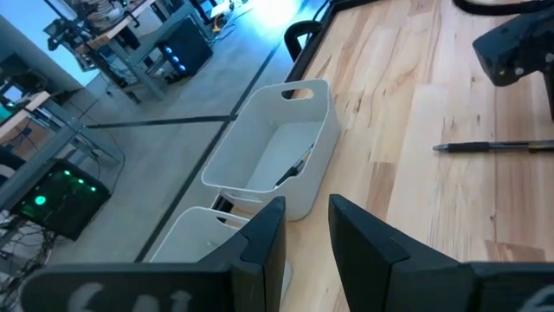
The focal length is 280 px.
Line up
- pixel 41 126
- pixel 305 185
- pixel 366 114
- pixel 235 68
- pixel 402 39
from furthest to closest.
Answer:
pixel 235 68
pixel 41 126
pixel 402 39
pixel 366 114
pixel 305 185

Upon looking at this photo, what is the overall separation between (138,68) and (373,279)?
3600mm

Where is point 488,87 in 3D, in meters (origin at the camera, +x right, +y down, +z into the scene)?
(0.274, -0.094, 0.364)

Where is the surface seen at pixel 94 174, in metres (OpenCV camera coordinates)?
(-1.842, 0.155, 2.767)

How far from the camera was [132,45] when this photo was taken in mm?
3211

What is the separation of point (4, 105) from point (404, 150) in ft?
9.62

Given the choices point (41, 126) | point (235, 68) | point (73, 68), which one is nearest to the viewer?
point (41, 126)

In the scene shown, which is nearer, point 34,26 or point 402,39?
point 402,39

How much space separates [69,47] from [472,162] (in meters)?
4.08

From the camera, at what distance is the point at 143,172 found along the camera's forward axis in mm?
2438

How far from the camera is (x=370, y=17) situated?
0.62 meters

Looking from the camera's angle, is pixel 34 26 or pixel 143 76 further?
pixel 34 26

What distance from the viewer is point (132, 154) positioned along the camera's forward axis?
2756 millimetres

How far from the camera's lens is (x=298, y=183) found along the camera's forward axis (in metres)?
0.33

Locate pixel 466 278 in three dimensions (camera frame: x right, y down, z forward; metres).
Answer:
(0.025, 0.016, 0.038)

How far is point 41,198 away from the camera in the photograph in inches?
81.21

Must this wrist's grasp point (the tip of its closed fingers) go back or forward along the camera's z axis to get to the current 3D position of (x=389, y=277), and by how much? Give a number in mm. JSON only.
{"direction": "back", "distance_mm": 51}

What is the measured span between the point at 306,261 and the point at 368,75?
33.6cm

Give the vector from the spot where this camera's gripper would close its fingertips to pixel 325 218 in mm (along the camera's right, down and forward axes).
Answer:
(46, 56, 241)

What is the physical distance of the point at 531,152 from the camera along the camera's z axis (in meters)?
0.29

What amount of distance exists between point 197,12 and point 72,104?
300.2 cm

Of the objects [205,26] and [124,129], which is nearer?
[124,129]

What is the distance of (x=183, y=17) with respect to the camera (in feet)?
10.70

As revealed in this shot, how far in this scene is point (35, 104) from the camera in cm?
214.6

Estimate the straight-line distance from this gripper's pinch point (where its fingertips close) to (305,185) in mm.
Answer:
235

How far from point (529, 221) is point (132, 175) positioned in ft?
8.89

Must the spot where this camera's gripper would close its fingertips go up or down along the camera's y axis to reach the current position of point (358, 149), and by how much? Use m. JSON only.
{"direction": "up", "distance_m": 0.032}
